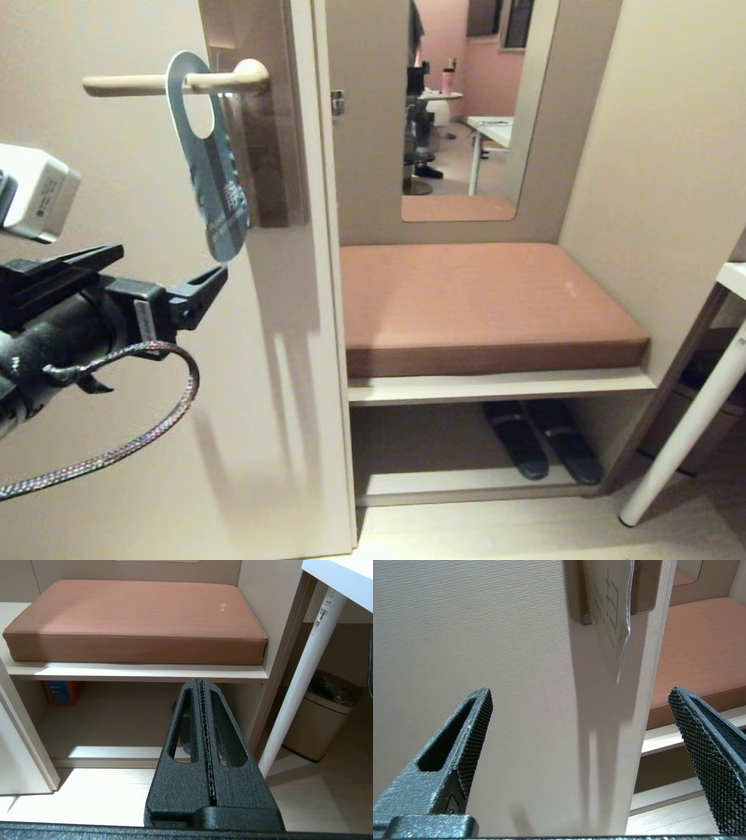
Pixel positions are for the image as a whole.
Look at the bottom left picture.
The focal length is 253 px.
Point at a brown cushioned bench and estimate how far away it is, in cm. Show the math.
Position in the image: (135, 618)
Edge pixels: (14, 620), (259, 624)
Size in the image = √((259 - 14)² + (624 - 620)²) = 245 px
True size ≈ 64.4 cm
Distance from the camera = focal length × true size / size in the image = 253 × 64.4 / 245 = 66.5 cm
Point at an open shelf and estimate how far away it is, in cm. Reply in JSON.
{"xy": [119, 731], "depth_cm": 95.2}
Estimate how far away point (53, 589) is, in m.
0.820
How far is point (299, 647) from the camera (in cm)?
61.6
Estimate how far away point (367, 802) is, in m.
0.829
